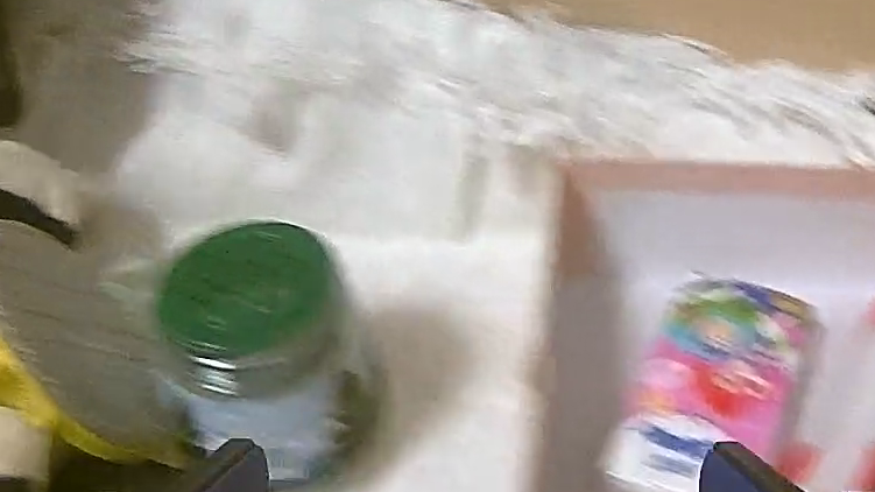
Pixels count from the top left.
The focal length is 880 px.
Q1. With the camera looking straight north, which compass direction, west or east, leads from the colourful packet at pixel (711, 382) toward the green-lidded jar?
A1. West

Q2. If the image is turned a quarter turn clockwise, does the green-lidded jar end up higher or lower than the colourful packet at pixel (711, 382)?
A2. Higher

